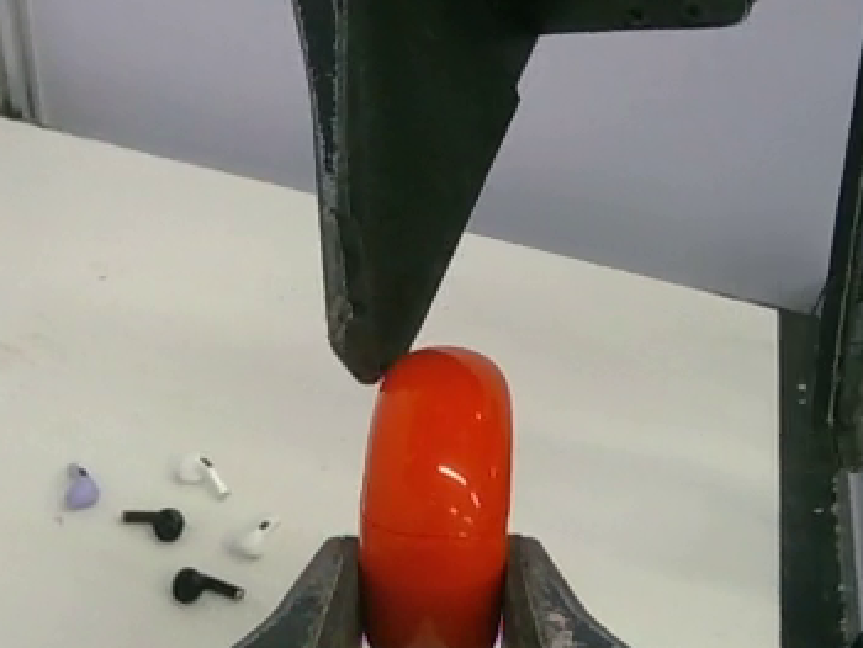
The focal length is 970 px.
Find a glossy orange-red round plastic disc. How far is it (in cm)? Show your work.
Location: (440, 452)
Opposite edges: (364, 509), (506, 517)
Apparent span = √((506 - 364)² + (517 - 509)²) = 142 px
True span ≈ 1.9 cm
Depth = focal length × true span / apparent span = 970 × 1.9 / 142 = 13.0 cm
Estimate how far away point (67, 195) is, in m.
0.719
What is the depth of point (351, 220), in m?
0.134
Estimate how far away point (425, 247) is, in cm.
15.0
